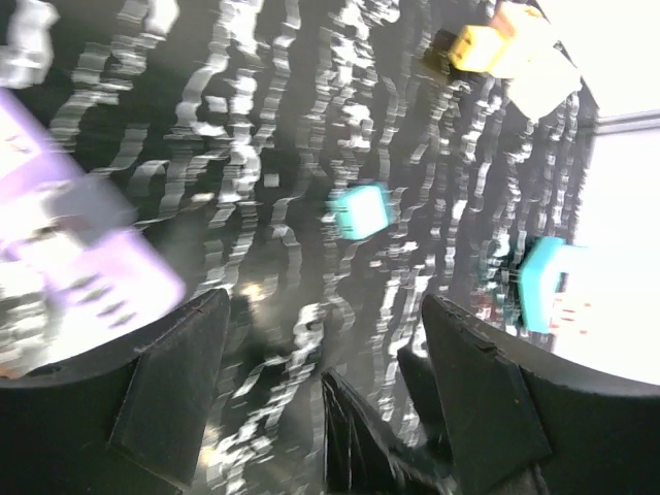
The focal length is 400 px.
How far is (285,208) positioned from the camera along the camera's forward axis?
335 millimetres

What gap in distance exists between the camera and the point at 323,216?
361 mm

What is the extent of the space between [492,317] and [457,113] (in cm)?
28.7

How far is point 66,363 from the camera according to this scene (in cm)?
8.0

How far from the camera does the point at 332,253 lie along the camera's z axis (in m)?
0.371

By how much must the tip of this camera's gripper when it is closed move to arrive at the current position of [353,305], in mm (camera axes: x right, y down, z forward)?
(23, 34, 245)

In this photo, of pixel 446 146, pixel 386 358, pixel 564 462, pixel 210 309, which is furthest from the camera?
pixel 446 146

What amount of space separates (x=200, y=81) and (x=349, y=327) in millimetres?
248

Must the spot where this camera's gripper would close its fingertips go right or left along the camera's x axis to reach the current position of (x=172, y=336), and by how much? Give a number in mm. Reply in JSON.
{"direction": "left", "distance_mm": 37}

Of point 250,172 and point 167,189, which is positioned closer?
point 167,189

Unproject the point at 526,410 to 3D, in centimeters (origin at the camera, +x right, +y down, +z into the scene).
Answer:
(3.5, 2.8, 7.1)

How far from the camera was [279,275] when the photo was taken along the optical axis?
1.106 feet

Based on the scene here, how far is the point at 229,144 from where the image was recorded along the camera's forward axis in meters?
0.299

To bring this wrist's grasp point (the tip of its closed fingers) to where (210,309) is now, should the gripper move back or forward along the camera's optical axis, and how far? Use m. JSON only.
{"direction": "back", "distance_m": 0.022}

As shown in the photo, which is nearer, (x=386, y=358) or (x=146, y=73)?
(x=146, y=73)

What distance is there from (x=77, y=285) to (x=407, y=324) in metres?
0.330

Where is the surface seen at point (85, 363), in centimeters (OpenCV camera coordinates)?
(-4.9, 2.2, 7.9)

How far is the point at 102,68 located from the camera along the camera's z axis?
0.242 metres

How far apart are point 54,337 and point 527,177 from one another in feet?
2.010

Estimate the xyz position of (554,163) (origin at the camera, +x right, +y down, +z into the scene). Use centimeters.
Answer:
(37.0, -14.6, 66.2)

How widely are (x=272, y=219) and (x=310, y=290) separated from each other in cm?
7.4

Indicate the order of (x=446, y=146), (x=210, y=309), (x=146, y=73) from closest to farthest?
(x=210, y=309), (x=146, y=73), (x=446, y=146)

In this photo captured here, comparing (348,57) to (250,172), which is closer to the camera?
(250,172)

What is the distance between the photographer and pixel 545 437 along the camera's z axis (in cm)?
6.5

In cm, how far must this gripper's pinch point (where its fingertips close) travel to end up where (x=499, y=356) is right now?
7.3

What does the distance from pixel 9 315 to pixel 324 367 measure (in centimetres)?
24.3

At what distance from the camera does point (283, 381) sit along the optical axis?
0.348 metres
